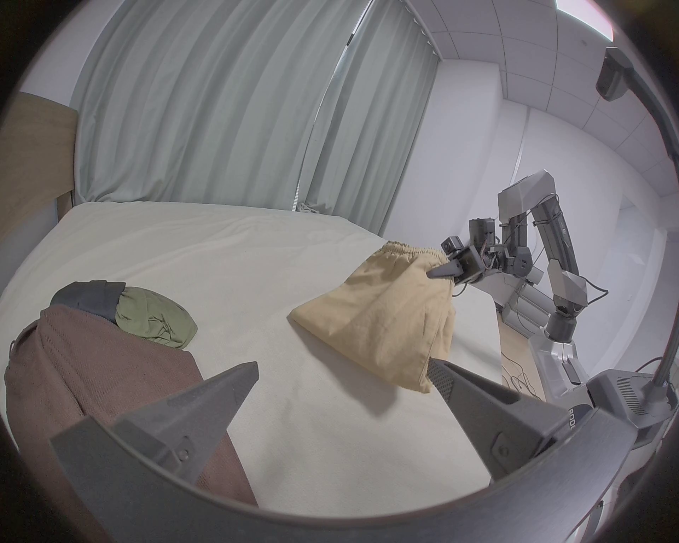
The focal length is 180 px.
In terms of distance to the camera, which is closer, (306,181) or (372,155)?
(306,181)

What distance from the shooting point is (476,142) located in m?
1.535

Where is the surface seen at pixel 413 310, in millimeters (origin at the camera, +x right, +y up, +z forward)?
(103, -54, 241)

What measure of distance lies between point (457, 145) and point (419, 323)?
2461 millimetres

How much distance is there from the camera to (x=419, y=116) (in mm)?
1670

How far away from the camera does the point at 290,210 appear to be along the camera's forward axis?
1329 mm

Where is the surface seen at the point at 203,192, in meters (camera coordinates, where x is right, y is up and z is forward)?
(-0.804, 0.467, 0.879)

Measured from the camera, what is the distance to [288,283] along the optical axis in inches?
17.30

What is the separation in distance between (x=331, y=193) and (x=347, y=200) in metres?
0.239

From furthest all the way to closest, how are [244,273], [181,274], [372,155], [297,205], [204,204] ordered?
1. [372,155]
2. [297,205]
3. [204,204]
4. [244,273]
5. [181,274]

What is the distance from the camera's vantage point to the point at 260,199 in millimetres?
1166

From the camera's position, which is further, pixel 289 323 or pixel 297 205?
pixel 297 205

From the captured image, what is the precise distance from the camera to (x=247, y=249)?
531 millimetres

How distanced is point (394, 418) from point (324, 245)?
682mm

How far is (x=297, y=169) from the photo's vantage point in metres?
1.216

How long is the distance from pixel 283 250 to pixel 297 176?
914 mm

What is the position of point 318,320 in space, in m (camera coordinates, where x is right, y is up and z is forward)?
(-0.036, -0.082, 0.304)

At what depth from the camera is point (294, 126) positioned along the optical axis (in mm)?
1007

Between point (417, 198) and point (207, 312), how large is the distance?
2319 millimetres

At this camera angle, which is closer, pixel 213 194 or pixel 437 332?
pixel 437 332

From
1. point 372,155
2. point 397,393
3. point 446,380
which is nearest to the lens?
point 446,380

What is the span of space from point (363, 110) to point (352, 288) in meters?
1.649

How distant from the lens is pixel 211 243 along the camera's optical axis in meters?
0.480
